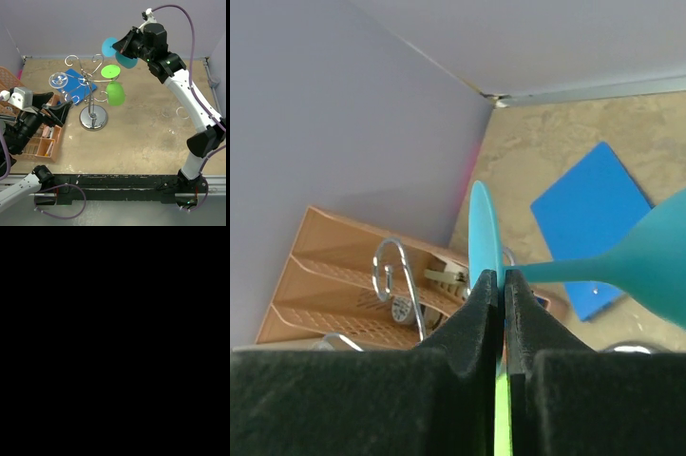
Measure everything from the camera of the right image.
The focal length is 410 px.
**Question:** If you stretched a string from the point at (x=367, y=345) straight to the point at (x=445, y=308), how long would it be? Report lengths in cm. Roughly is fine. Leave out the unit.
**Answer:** 13

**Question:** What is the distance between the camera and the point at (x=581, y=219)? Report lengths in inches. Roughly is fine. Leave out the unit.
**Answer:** 23

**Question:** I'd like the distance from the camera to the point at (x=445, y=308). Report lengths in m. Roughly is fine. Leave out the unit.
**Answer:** 0.68

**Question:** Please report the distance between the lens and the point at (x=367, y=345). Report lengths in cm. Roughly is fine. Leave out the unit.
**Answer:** 65

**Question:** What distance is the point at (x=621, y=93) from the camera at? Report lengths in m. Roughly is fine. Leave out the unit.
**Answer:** 0.61

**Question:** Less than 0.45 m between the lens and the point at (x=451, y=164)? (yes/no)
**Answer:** no

